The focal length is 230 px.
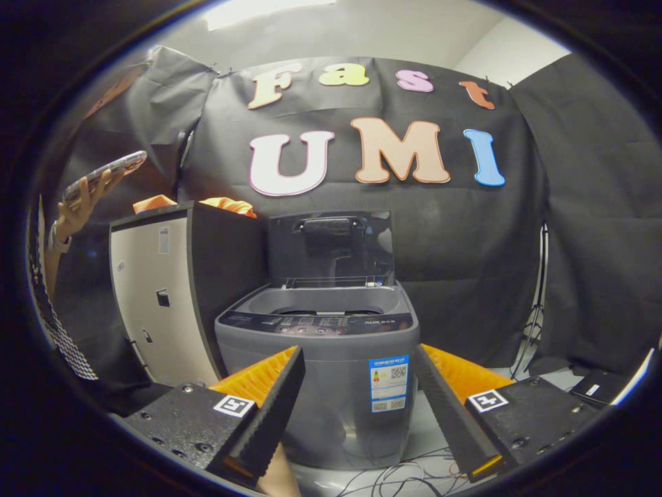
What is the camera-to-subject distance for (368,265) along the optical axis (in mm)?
691

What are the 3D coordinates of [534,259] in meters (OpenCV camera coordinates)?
(0.959, 0.051, 0.756)

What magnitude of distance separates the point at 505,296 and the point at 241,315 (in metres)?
0.96

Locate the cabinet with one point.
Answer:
(157, 297)

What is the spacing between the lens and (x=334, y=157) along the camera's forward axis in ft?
2.29

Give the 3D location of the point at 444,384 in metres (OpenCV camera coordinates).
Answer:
(0.052, 0.076, 0.080)

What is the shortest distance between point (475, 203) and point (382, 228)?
388 millimetres

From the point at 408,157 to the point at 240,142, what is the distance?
617mm

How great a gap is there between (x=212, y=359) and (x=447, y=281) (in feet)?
2.47

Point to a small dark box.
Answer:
[595, 388]

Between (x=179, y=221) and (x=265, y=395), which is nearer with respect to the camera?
(x=265, y=395)

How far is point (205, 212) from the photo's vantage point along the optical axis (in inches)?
16.64

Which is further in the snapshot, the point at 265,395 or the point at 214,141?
the point at 214,141

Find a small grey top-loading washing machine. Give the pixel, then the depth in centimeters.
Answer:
(329, 359), 32.7 centimeters

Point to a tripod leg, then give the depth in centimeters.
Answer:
(529, 331), 80.2 centimeters

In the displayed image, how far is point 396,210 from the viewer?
69.2 cm

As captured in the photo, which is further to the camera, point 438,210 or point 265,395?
point 438,210

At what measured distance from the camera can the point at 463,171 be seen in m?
0.70

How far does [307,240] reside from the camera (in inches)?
27.38

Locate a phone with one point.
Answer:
(125, 164)

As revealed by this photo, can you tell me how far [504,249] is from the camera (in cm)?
70.5

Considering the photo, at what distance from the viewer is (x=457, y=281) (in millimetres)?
706
